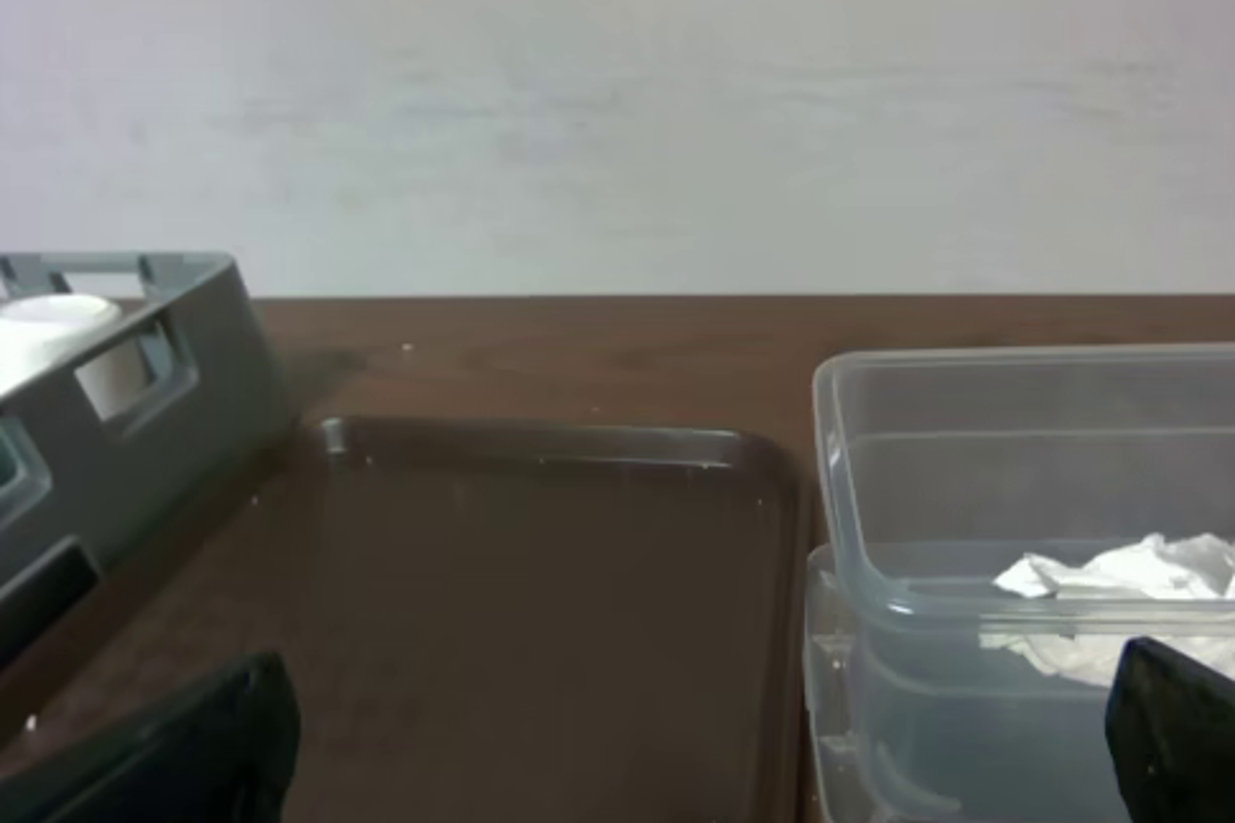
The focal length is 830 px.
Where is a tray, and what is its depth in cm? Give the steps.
Location: (515, 584)
Endpoints: (44, 637), (797, 662)
Size in the image = √((797 − 44)² + (662 − 637)²) = 753 px
Physical size ≈ 30.1 cm
Depth = focal length × physical size / size in the image = 830 × 30.1 / 753 = 33.2 cm
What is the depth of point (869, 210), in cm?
57.6
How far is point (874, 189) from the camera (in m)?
0.568
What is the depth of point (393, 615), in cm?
34.4
